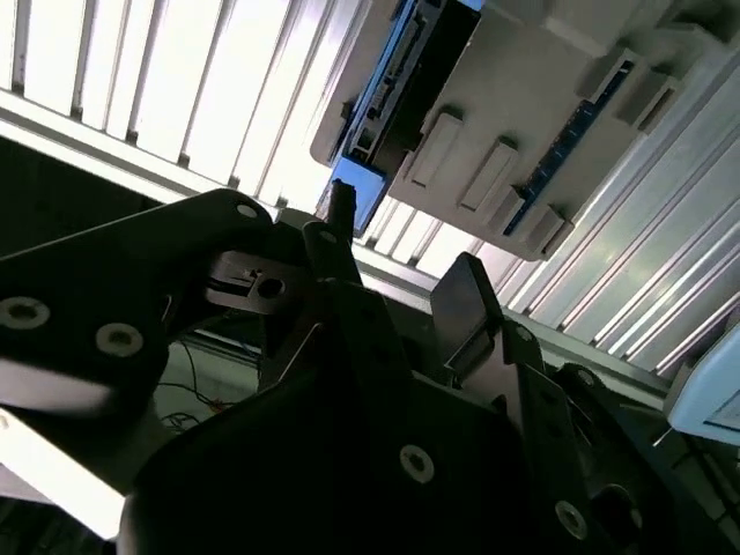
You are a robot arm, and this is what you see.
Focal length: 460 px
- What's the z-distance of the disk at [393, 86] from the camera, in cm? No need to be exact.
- 17 cm
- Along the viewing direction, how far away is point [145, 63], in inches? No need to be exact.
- 12 in
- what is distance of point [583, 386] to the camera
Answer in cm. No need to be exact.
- 11 cm
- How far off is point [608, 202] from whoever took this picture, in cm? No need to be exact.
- 36 cm
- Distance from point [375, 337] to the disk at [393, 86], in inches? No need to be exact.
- 5 in
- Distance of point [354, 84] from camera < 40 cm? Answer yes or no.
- yes
